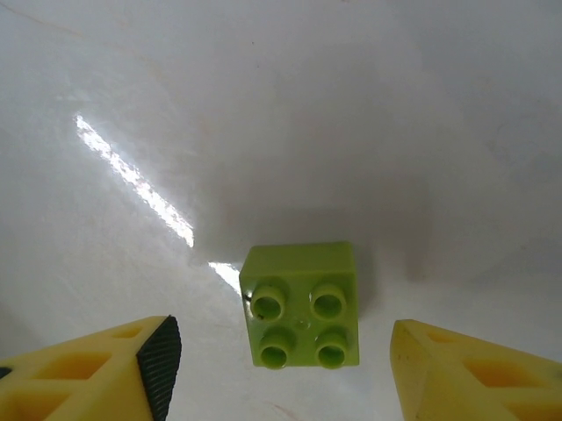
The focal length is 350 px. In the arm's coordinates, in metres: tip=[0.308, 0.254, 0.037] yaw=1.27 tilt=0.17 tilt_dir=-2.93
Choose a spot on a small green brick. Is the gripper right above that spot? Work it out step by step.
Small green brick: pixel (299, 287)
Where the gripper would land: (285, 327)
Offset right in the picture ~ 0.003 m
Offset up in the picture ~ 0.013 m
Picture right, in the arm's axes = (cos(yaw), sin(yaw)) = (cos(1.27), sin(1.27)) = (0.296, 0.955)
Picture up, in the arm's axes = (-sin(yaw), cos(yaw)) = (-0.955, 0.296)
Move = offset right * picture right + offset up * picture up = 0.003 * (0.296, 0.955) + 0.013 * (-0.955, 0.296) = (-0.012, 0.007) m
Goal = tip + move = (0.308, 0.254) + (-0.012, 0.007) = (0.296, 0.261) m
Length of the move = sqrt((-0.012)**2 + 0.007**2) = 0.014 m
Lined up (within 0.02 m)? 0.014 < 0.02, so yes
